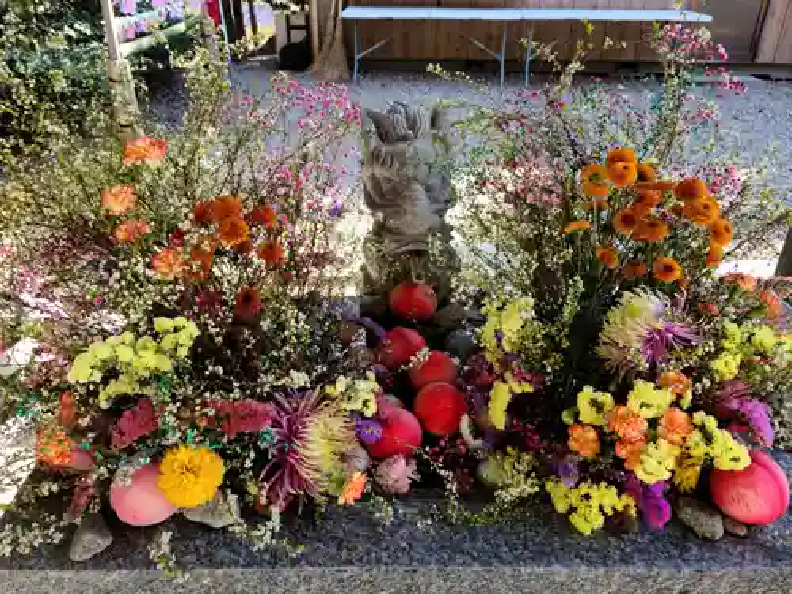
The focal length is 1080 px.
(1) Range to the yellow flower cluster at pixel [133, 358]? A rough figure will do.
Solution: 106 cm
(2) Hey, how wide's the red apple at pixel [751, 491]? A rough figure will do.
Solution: 8 cm
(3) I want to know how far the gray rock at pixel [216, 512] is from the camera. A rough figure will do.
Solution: 112 cm
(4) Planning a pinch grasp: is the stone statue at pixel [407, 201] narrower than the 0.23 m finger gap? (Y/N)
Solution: Y
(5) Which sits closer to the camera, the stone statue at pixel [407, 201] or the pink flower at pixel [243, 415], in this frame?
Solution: the pink flower
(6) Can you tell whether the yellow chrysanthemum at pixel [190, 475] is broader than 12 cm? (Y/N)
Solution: N
